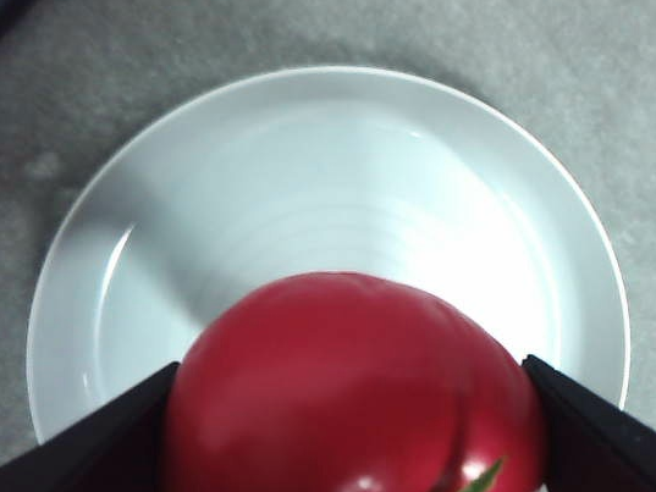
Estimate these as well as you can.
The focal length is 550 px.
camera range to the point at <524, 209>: 0.17 m
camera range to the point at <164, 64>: 0.17 m
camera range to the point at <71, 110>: 0.17 m
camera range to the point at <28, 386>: 0.17 m
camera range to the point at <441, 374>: 0.09 m
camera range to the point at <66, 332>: 0.17 m
